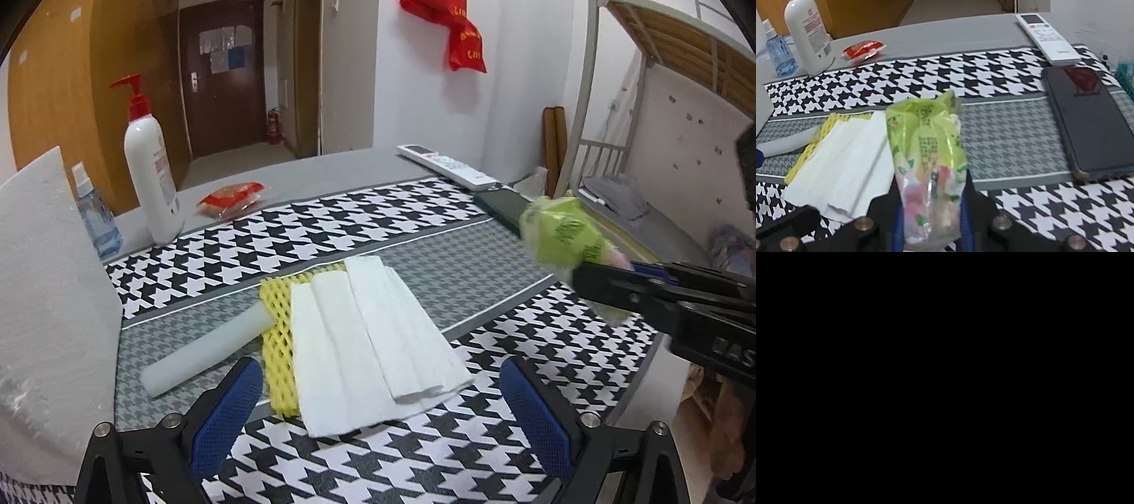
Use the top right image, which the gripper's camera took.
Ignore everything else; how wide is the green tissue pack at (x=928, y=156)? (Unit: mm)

Approximately 32 millimetres.

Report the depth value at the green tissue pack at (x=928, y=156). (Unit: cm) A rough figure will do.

I'd say 11 centimetres.

